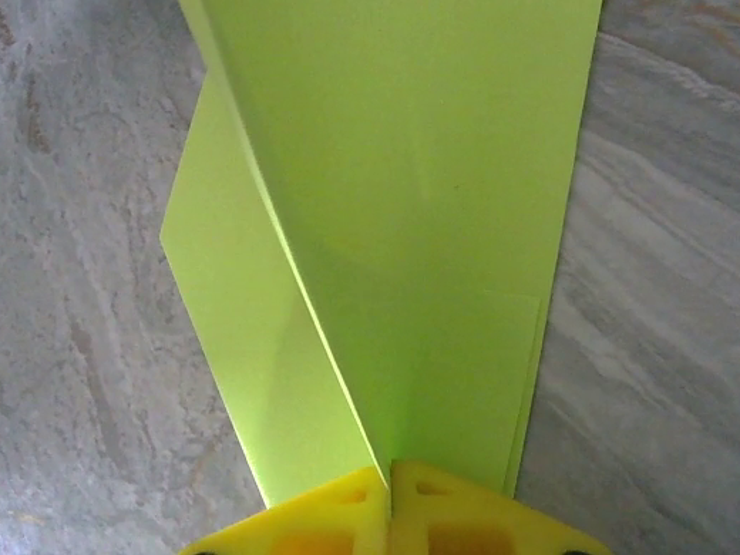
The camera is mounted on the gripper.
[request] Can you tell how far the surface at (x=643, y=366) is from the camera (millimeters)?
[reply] 84 mm.
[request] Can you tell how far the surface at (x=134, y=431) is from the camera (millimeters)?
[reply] 129 mm.
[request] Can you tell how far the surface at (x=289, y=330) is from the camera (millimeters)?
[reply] 115 mm.
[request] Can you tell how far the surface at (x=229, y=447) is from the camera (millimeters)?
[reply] 116 mm.
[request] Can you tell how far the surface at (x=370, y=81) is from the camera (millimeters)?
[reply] 120 mm.
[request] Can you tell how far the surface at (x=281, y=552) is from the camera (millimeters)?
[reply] 70 mm.
